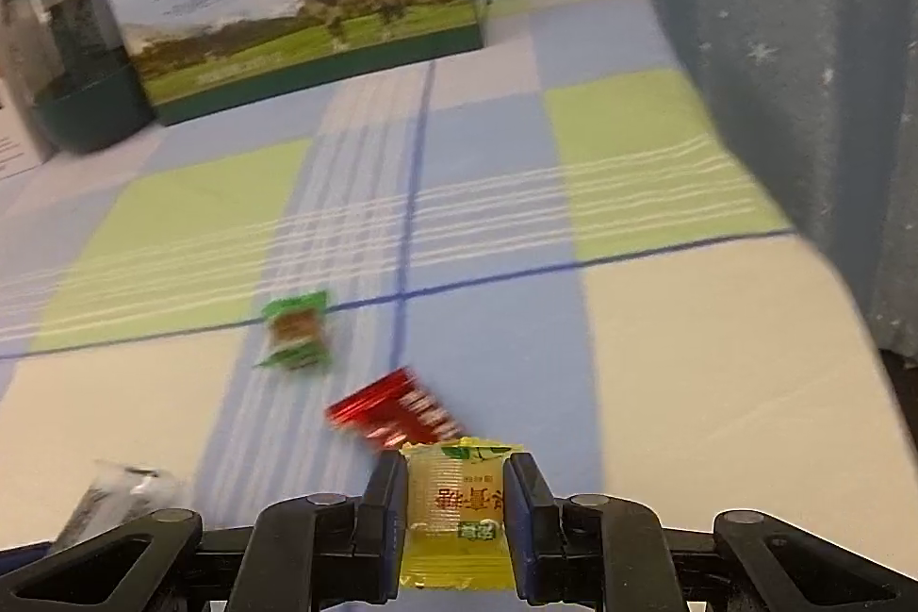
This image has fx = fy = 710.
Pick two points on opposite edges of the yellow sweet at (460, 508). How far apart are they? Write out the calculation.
True size ≈ 3.1 cm
Endpoints: (456, 591), (464, 438)
Size in the image = sqrt((464 - 456)^2 + (591 - 438)^2) = 153 px
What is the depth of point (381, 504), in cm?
10.5
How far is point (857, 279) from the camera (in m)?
0.918
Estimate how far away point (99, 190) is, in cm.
46.7
